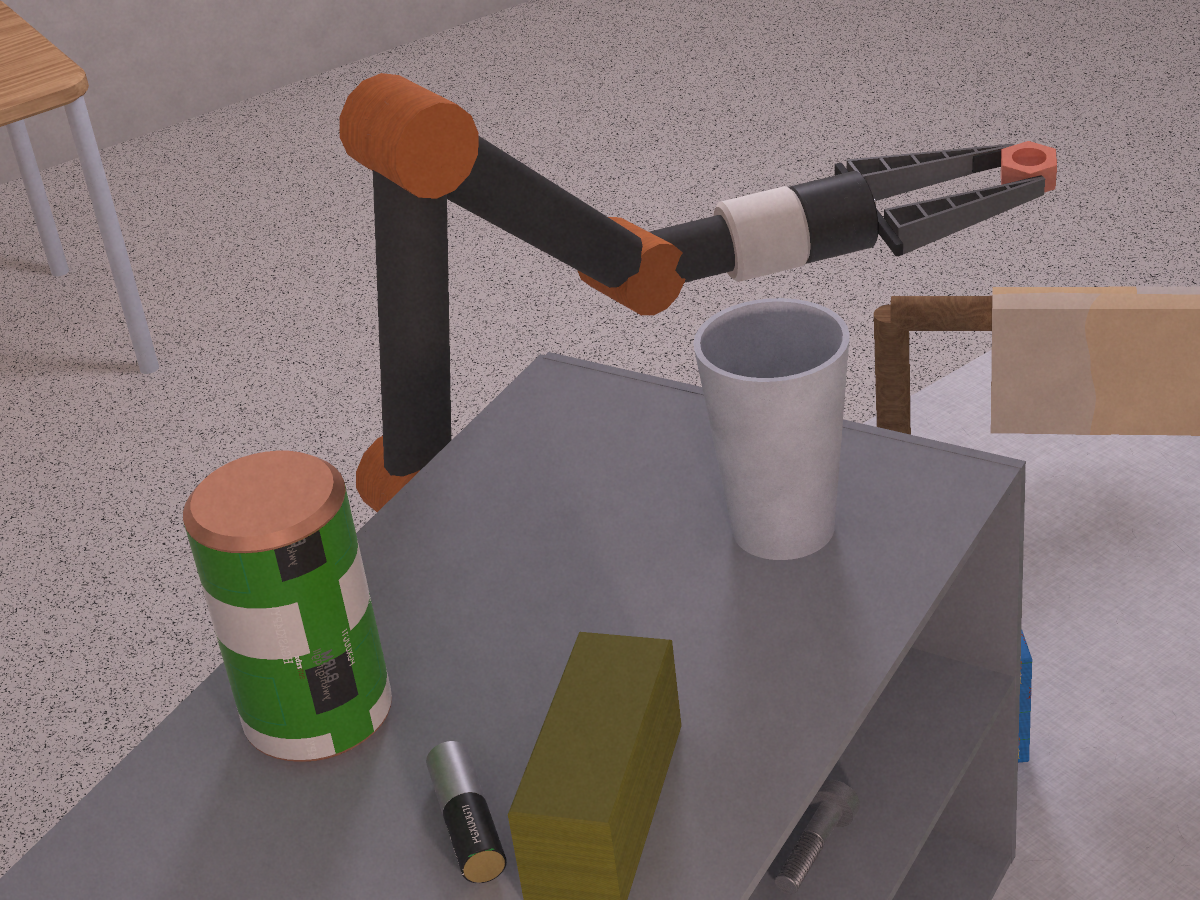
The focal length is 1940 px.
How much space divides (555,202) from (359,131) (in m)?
0.177

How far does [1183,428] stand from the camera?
46.44 inches

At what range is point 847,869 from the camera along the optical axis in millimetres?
926

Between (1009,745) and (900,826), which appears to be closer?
(900,826)

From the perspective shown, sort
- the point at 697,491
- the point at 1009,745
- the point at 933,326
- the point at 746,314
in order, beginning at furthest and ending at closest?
the point at 933,326, the point at 1009,745, the point at 697,491, the point at 746,314

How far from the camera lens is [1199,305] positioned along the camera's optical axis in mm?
1136

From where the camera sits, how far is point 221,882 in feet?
2.548

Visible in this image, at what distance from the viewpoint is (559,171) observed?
3.204 meters

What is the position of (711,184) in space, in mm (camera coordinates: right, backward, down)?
(179, -3111, -426)

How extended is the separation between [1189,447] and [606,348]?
140.9 cm

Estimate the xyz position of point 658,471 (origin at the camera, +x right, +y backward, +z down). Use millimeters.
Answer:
(29, -974, 11)

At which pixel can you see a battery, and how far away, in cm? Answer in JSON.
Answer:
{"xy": [466, 812], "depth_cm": 76.8}

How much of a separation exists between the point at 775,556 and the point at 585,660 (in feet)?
0.495

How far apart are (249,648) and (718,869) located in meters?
0.209

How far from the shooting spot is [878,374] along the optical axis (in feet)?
3.951

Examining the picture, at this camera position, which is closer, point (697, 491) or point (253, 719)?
point (253, 719)

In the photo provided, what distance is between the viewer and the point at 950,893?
42.61 inches

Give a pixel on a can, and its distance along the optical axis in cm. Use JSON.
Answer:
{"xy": [289, 604], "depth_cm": 77.4}

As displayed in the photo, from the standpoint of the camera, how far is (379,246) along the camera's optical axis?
3.530ft
